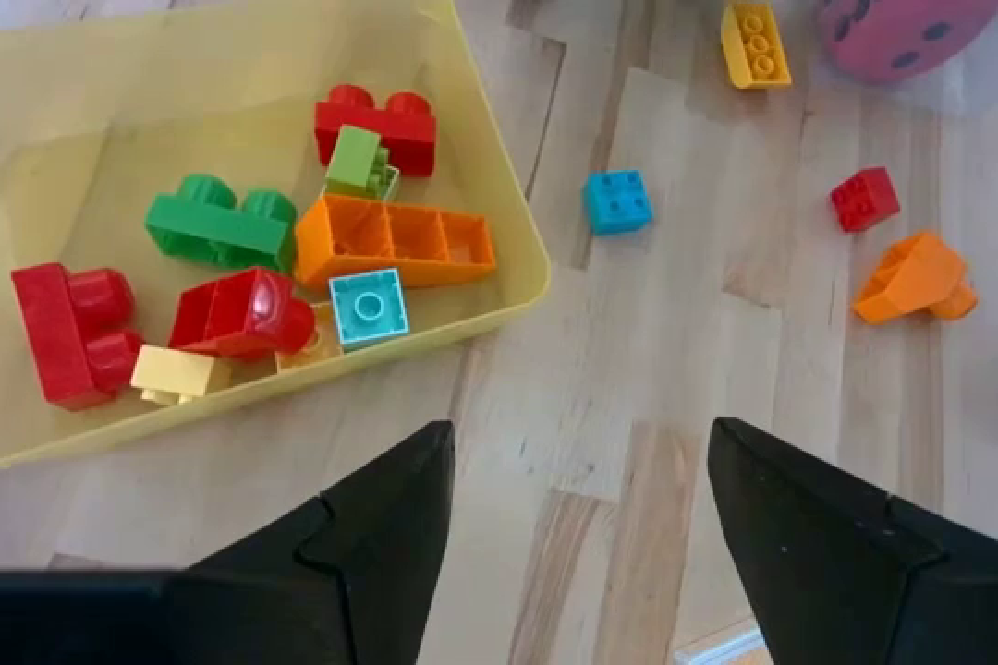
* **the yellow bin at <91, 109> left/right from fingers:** 24.9cm to the left
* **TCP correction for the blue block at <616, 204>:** 3.8cm to the right; 0.9cm up
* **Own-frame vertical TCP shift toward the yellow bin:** up
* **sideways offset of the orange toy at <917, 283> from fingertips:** 23.1cm to the right
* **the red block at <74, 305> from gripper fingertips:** 28.1cm
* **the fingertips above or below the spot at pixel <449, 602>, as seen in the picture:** above
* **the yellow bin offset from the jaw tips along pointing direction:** 24.4cm
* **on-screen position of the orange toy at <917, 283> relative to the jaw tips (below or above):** above
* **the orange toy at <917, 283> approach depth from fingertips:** 26.8cm
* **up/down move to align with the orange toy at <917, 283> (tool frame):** 4.0cm down
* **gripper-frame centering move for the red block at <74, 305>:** 22.5cm to the left; 2.5cm down
